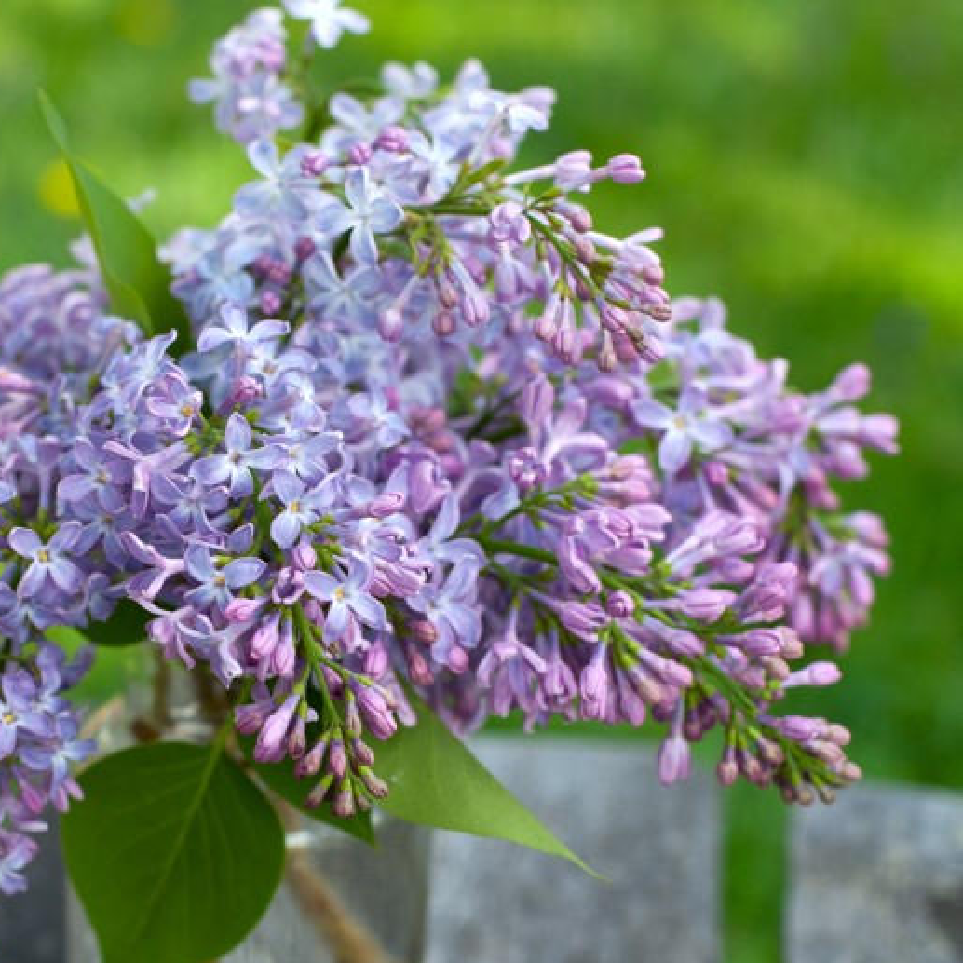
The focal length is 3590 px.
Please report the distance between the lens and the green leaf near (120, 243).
Approx. 75.7 cm.
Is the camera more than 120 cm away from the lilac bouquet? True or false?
False.
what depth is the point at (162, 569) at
Approx. 68.7 cm.
